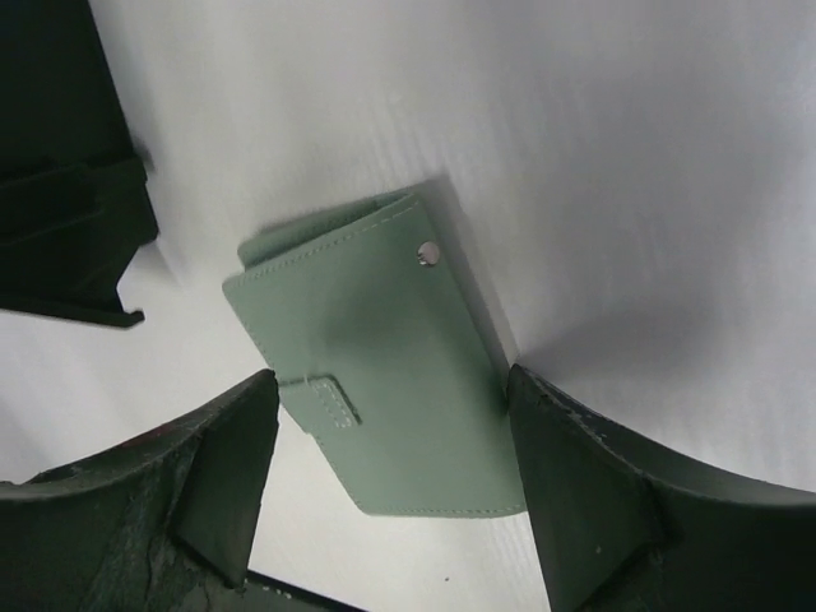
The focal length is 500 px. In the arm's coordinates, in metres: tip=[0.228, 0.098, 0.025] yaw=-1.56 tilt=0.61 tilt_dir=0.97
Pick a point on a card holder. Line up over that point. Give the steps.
Card holder: pixel (366, 334)
Going straight down, the gripper lands at: (400, 372)
Error right in the picture ≈ -0.011 m
Error up in the picture ≈ 0.010 m
Picture right, in the arm's axes = (cos(yaw), sin(yaw)) = (cos(-1.56), sin(-1.56)) = (0.011, -1.000)
Picture up, in the arm's axes = (-sin(yaw), cos(yaw)) = (1.000, 0.011)
Move = error right * picture right + error up * picture up = -0.011 * (0.011, -1.000) + 0.010 * (1.000, 0.011) = (0.010, 0.011) m
New position = tip + move = (0.228, 0.098) + (0.010, 0.011) = (0.238, 0.109) m
Length of the move = sqrt(0.010^2 + 0.011^2) = 0.015 m
Lined up already (within 0.02 m)? 0.015 < 0.02, so yes
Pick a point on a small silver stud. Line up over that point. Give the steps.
Small silver stud: pixel (429, 254)
Going straight down, the gripper lands at: (400, 372)
Error right in the picture ≈ 0.005 m
Error up in the picture ≈ 0.038 m
Picture right, in the arm's axes = (cos(yaw), sin(yaw)) = (cos(-1.56), sin(-1.56)) = (0.011, -1.000)
Picture up, in the arm's axes = (-sin(yaw), cos(yaw)) = (1.000, 0.011)
Move = error right * picture right + error up * picture up = 0.005 * (0.011, -1.000) + 0.038 * (1.000, 0.011) = (0.038, -0.005) m
New position = tip + move = (0.228, 0.098) + (0.038, -0.005) = (0.266, 0.093) m
Length of the move = sqrt(0.038^2 + (-0.005)^2) = 0.038 m
Lined up already (within 0.02 m)? 0.038 >= 0.02, so no
